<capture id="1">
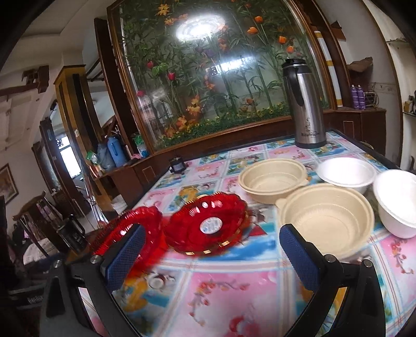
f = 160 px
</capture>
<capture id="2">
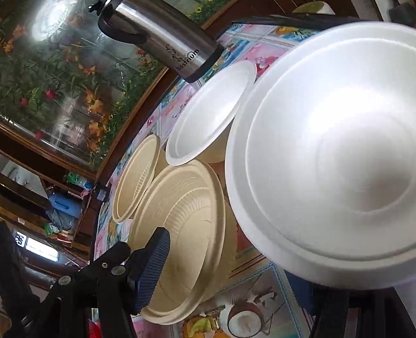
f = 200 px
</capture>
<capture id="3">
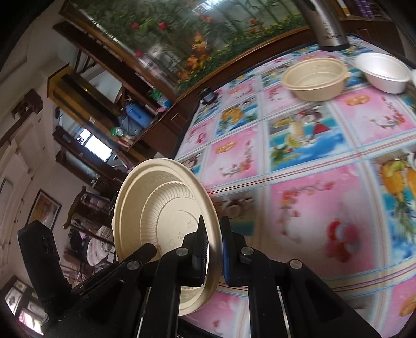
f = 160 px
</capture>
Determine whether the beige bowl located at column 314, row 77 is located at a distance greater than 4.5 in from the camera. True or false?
true
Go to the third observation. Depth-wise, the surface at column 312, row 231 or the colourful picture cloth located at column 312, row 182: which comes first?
surface at column 312, row 231
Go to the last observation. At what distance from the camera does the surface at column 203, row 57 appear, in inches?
41.8
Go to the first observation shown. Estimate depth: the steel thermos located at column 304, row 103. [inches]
15.8
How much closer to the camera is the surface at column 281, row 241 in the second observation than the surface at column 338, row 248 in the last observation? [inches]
1.5
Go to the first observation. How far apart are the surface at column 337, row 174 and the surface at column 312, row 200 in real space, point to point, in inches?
4.7
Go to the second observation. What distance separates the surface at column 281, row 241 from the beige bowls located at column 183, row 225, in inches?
6.1
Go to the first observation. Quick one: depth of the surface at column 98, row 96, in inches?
129.4
